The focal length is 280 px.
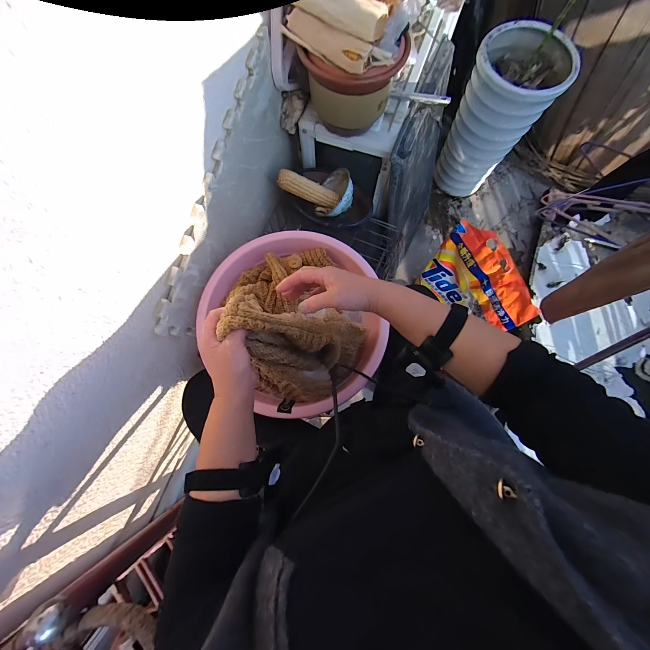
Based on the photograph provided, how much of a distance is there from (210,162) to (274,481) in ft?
1.744

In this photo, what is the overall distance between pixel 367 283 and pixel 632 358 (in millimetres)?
1198

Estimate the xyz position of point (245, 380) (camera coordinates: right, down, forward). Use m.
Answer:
(-0.102, 0.071, 0.358)

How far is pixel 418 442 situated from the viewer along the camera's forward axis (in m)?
0.262

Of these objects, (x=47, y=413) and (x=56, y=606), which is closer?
(x=56, y=606)

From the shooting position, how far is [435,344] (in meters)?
0.344

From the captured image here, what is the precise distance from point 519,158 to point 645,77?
39.7 cm

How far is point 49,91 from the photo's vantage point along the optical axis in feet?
0.843

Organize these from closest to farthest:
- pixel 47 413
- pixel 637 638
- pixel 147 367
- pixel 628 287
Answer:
pixel 637 638 < pixel 47 413 < pixel 147 367 < pixel 628 287

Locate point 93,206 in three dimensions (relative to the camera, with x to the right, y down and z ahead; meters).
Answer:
(-0.276, -0.142, 0.332)

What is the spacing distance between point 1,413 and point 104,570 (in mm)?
232

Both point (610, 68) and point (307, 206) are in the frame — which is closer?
point (307, 206)

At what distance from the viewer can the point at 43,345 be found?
0.330 m

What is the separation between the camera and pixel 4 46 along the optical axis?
22.1 cm

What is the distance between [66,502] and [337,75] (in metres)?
0.836

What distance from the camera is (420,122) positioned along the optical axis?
0.632m

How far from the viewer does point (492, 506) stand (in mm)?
180

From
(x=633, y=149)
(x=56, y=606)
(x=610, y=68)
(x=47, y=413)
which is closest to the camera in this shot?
(x=56, y=606)

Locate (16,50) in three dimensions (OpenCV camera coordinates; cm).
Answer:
(-25.3, -22.6, 22.8)

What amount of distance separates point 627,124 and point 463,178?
1.760 ft

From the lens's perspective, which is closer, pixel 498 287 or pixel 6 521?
pixel 6 521

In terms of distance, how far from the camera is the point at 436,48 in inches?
26.40

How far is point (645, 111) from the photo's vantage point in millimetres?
931
